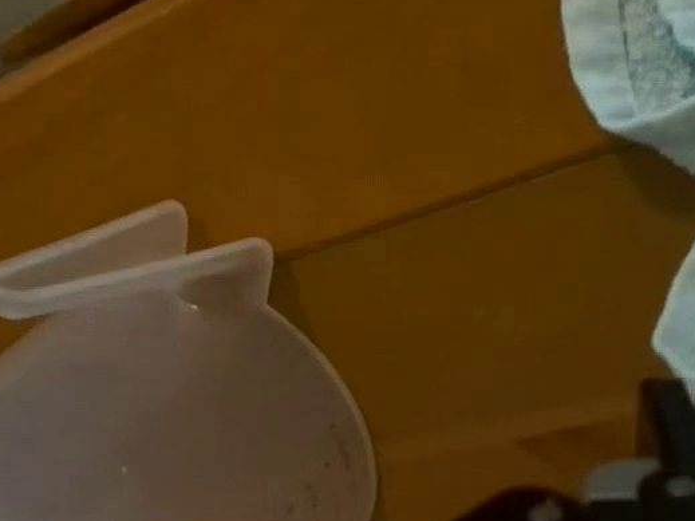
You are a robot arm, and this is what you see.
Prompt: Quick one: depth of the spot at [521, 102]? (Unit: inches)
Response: 10.4 inches

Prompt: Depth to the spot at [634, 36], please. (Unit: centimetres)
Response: 23.6 centimetres

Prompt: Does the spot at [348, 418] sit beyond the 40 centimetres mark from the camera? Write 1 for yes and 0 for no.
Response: 0

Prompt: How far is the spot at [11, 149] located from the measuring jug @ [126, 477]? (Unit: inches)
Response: 5.4 inches

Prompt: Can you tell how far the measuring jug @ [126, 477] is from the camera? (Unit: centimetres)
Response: 28.8 centimetres

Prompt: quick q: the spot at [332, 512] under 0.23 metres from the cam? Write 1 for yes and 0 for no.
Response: 0

